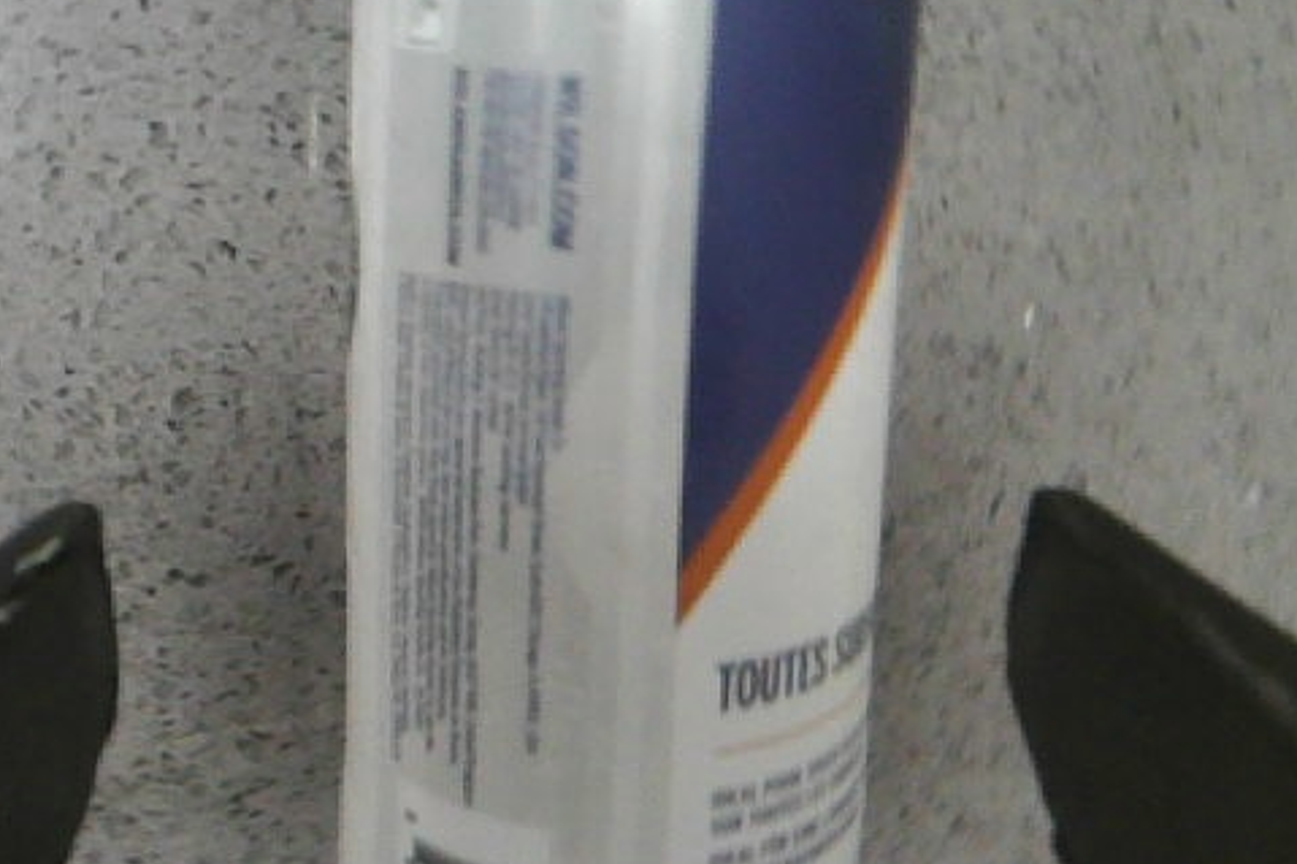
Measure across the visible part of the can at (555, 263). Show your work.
Physical span ~ 6.5 cm
Edge pixels: (360, 259), (896, 270)
Apparent span = sqrt((896 - 360)**2 + (270 - 259)**2) = 536 px
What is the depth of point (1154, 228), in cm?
25.3
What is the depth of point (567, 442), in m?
0.153
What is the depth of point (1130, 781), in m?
0.096
